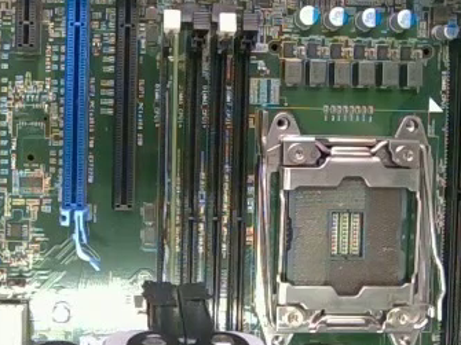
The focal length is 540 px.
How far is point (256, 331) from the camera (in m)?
0.232
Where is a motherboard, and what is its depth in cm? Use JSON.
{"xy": [120, 95], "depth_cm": 22.8}
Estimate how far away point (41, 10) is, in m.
0.228
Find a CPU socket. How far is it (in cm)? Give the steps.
Pixel: (346, 227)
Edges: (348, 331), (352, 137)
Size in pixels = sqrt((352 - 348)^2 + (331 - 137)^2) = 194 px
True size ≈ 8.3 cm
Depth = focal length * true size / size in pixels = 540 * 8.3 / 194 = 23.1 cm
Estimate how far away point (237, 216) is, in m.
0.231
